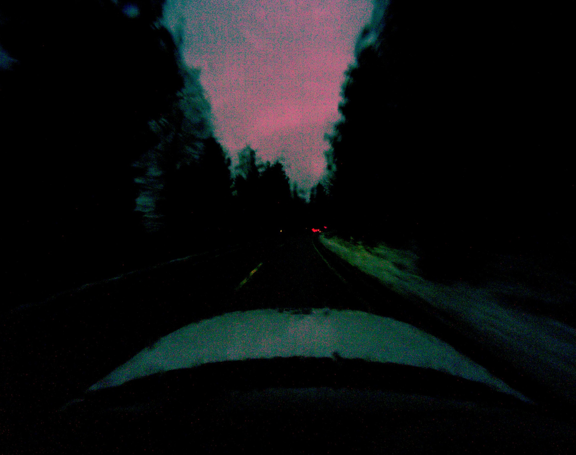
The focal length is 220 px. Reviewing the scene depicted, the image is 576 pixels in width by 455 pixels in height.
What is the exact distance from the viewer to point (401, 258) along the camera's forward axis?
8779 millimetres

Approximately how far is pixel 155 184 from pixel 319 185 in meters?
27.5

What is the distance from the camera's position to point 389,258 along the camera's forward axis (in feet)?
31.1

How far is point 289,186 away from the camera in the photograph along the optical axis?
78.4m

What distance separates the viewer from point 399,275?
6.66 metres

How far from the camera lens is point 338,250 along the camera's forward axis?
14.2m

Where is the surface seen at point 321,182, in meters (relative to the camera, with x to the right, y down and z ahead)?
(5.21, -7.54, 37.75)

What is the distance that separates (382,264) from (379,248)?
3077mm

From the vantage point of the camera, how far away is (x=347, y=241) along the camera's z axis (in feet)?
57.6

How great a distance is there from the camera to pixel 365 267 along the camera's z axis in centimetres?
759

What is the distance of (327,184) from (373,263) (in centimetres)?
3059

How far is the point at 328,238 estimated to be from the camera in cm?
2801

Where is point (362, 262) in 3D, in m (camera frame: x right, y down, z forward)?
(3.08, 1.55, 9.48)

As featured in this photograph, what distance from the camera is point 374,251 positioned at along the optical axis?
453 inches

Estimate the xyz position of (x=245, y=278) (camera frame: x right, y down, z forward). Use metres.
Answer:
(-1.39, 1.54, 6.45)
